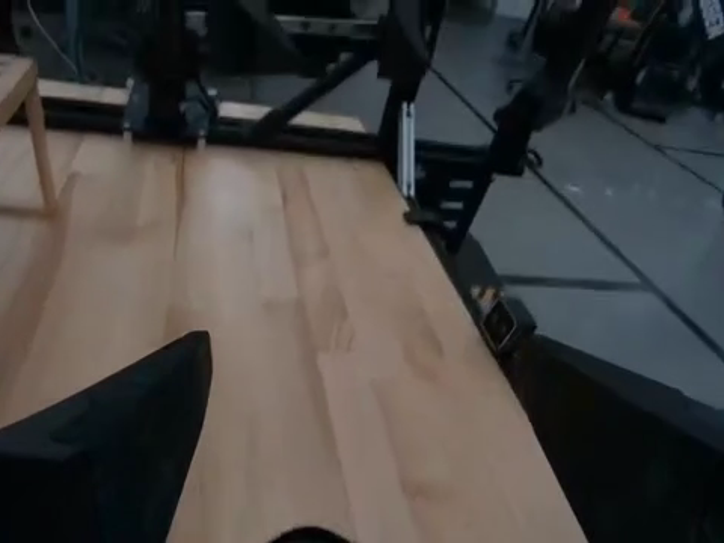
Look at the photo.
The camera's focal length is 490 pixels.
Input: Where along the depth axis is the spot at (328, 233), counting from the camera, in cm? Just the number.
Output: 64.6
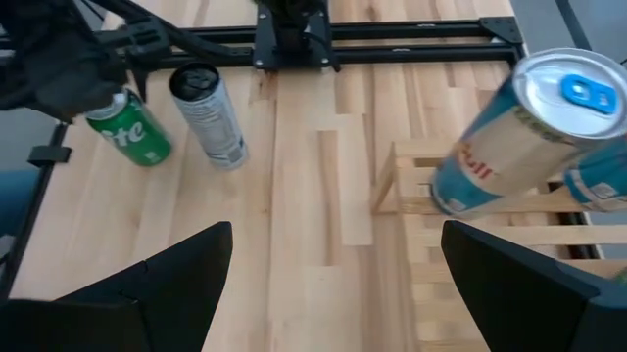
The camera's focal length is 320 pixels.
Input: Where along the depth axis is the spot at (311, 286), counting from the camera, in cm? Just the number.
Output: 40.1
